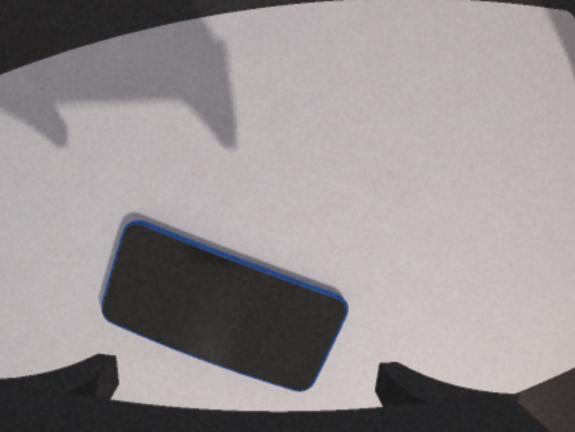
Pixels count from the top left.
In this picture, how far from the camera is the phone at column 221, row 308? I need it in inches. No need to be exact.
~9 inches

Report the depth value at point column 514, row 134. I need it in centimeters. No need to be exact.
~25 centimeters

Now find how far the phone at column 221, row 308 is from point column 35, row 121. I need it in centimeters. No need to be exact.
~18 centimeters

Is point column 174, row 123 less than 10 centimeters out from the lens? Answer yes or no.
no

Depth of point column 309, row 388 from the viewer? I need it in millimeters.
~247 millimeters

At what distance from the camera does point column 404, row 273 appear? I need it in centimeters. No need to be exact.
~25 centimeters

